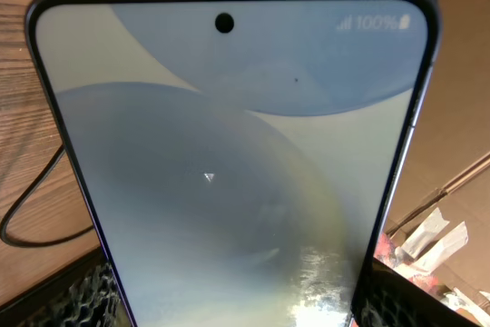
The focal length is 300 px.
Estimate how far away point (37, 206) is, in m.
0.273
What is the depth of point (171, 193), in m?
0.074
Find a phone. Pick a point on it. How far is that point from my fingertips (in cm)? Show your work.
Where the fingertips would meet: pixel (239, 268), depth ≈ 9.5 cm
Phone: pixel (235, 104), depth ≈ 6.3 cm
Ahead = object depth − fingertip depth = 6.3 − 9.5 = -3.2 cm
Right of the fingertips ≈ -0.1 cm
Down from the fingertips ≈ -4.6 cm
Straight-line distance = √(ahead² + right² + down²) = √((-3.2)² + (-0.1)² + (-4.6)²) = 5.6 cm
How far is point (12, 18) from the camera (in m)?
0.154
